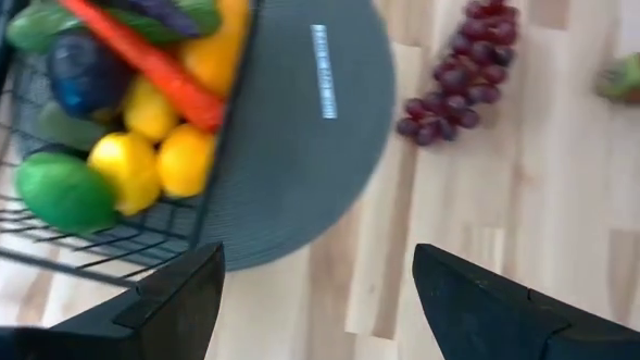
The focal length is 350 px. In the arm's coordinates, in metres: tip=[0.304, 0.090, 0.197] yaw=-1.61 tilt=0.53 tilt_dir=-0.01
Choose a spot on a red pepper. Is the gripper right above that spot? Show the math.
Red pepper: pixel (151, 66)
Where the gripper would land: (311, 261)
Offset right in the picture: about -0.122 m
Offset up in the picture: about 0.145 m
Picture right, in the arm's axes = (cos(yaw), sin(yaw)) = (cos(-1.61), sin(-1.61)) = (-0.039, -0.999)
Picture up, in the arm's axes = (-sin(yaw), cos(yaw)) = (0.999, -0.039)
Move = offset right * picture right + offset up * picture up = -0.122 * (-0.039, -0.999) + 0.145 * (0.999, -0.039) = (0.150, 0.116) m
New position = tip + move = (0.304, 0.090) + (0.150, 0.116) = (0.454, 0.206) m
Distance to move = sqrt(0.150^2 + 0.116^2) = 0.190 m
Lined up (within 0.02 m)? 0.190 >= 0.02, so no
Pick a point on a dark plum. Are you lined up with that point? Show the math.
Dark plum: pixel (83, 75)
Where the gripper would land: (311, 261)
Offset right in the picture: about -0.160 m
Offset up in the picture: about 0.128 m
Picture right, in the arm's axes = (cos(yaw), sin(yaw)) = (cos(-1.61), sin(-1.61)) = (-0.039, -0.999)
Picture up, in the arm's axes = (-sin(yaw), cos(yaw)) = (0.999, -0.039)
Move = offset right * picture right + offset up * picture up = -0.160 * (-0.039, -0.999) + 0.128 * (0.999, -0.039) = (0.134, 0.155) m
New position = tip + move = (0.304, 0.090) + (0.134, 0.155) = (0.438, 0.245) m
Distance to move = sqrt(0.134^2 + 0.155^2) = 0.205 m
Lined up (within 0.02 m)? 0.205 >= 0.02, so no
